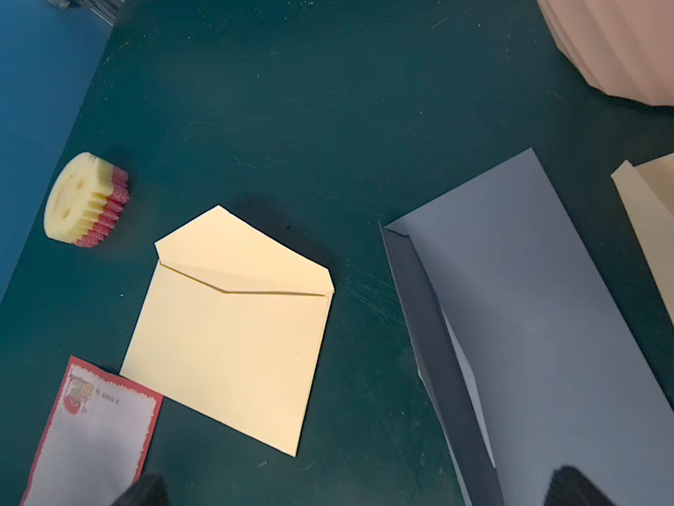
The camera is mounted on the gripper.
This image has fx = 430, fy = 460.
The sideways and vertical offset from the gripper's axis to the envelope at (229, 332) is 10 cm left and 13 cm down.
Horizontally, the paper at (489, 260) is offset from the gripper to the right.
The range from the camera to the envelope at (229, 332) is 36 cm.
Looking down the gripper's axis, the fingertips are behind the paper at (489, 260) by 18 cm.
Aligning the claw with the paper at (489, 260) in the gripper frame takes 9 cm right and 3 cm down.
